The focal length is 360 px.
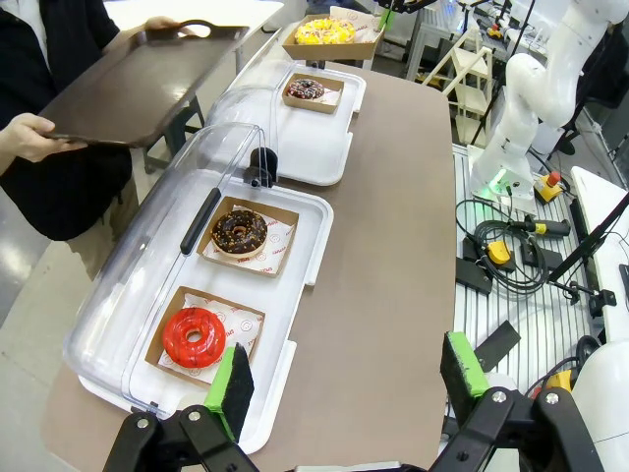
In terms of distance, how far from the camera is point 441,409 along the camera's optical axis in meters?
0.479

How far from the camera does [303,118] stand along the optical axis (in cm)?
82.4

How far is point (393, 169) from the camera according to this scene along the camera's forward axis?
763 mm

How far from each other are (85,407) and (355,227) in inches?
21.90

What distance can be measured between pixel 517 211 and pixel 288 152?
0.685 metres

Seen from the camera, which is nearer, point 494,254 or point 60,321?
point 494,254

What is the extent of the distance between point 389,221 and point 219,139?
35.3cm

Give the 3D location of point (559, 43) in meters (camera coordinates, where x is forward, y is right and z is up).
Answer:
(0.555, 0.537, 0.426)

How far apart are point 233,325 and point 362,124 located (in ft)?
1.912

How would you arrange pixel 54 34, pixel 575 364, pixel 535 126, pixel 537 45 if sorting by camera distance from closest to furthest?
pixel 54 34 < pixel 575 364 < pixel 535 126 < pixel 537 45

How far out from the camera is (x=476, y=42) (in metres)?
1.780

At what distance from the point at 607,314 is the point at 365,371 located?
2.347 ft

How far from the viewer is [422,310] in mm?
575

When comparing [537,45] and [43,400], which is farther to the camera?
[537,45]

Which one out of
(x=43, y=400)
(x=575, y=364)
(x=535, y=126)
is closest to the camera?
(x=575, y=364)

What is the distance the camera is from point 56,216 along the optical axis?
61.1cm

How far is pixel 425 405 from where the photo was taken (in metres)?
0.482

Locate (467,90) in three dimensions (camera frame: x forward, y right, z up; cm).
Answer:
(205.5, 101.5, 97.8)

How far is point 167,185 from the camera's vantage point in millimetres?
462

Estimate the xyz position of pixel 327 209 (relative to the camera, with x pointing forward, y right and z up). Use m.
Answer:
(0.641, 0.026, 0.054)

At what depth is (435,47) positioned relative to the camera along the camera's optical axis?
2.636 m

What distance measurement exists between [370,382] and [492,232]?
60.2cm

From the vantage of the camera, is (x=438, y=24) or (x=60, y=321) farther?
(x=438, y=24)
